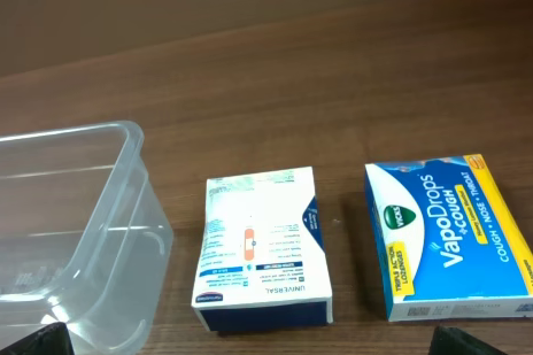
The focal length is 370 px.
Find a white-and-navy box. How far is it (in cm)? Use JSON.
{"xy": [263, 248], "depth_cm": 22.8}
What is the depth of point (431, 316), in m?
0.21
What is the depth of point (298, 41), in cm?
50.3
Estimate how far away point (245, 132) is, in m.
0.38
